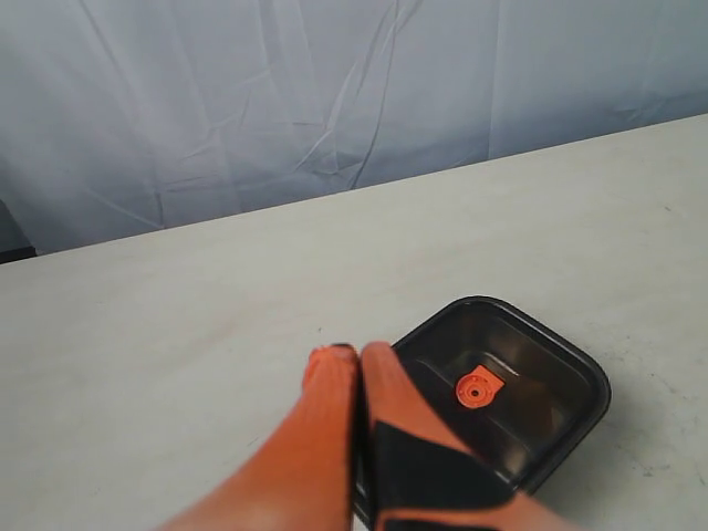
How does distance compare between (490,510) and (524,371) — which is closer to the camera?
(490,510)

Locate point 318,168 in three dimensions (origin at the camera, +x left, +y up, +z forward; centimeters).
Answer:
(5.1, 10.7, 80.6)

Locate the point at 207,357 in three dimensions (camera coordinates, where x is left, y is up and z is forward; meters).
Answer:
(0.150, -0.121, 0.564)

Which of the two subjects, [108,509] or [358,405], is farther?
[108,509]

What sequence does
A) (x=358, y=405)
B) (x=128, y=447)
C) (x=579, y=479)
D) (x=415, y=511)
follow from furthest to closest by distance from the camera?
(x=128, y=447), (x=579, y=479), (x=358, y=405), (x=415, y=511)

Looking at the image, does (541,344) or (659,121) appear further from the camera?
(659,121)

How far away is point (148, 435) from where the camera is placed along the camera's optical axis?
503mm

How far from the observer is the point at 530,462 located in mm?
401

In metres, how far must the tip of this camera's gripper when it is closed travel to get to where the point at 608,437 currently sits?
0.433

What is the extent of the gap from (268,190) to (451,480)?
0.761 m

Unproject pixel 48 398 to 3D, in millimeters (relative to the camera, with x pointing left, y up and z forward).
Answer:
(298, -155, 540)

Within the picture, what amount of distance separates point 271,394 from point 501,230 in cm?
34.4

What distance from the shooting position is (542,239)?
2.168ft

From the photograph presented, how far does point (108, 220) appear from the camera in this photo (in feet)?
2.590

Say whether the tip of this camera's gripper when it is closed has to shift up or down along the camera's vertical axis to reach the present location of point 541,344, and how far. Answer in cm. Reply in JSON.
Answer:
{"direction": "down", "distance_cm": 5.9}

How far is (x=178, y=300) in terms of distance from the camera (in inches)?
24.66

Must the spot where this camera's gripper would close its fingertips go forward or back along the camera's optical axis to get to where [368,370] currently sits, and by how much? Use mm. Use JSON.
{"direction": "back", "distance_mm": 18}

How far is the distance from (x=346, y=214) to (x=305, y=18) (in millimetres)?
246

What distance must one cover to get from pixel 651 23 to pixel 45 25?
2.576ft

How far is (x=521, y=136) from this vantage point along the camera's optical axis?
858mm

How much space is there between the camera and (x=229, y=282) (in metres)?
0.642

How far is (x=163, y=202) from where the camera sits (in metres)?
0.789

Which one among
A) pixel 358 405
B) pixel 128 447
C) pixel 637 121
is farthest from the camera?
pixel 637 121

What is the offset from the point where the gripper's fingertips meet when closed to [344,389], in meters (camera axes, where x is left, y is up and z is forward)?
(0.003, 0.006, -0.026)

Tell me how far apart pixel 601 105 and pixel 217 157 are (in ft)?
1.940

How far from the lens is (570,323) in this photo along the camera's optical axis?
56.2cm

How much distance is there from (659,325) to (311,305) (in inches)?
14.13
